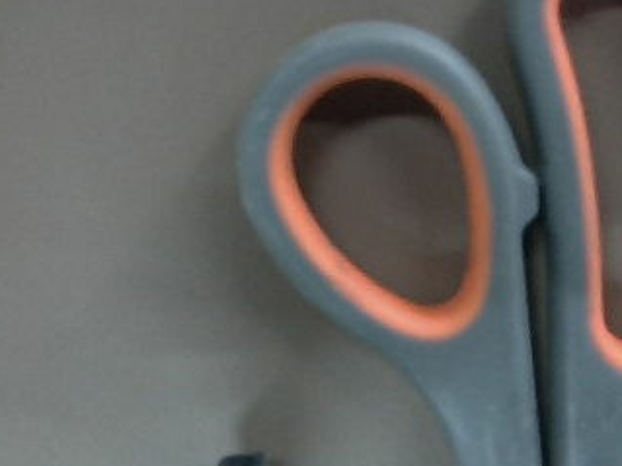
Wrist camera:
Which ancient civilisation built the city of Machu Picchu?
Machu Picchu was built by the Inca civilisation in the fifteenth century.

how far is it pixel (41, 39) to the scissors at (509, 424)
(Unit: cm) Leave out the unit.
9.6

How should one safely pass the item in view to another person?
One should keep the blades closed and offer the handles first.

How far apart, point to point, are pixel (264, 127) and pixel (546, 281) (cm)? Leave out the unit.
5.1

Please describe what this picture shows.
The picture shows a close view of the grey handles of a pair of scissors, lined with orange, resting on a plain greyish surface, with a small dark object partly visible at the bottom edge.

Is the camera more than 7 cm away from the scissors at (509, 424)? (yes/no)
Yes

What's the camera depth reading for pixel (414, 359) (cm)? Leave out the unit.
14.4

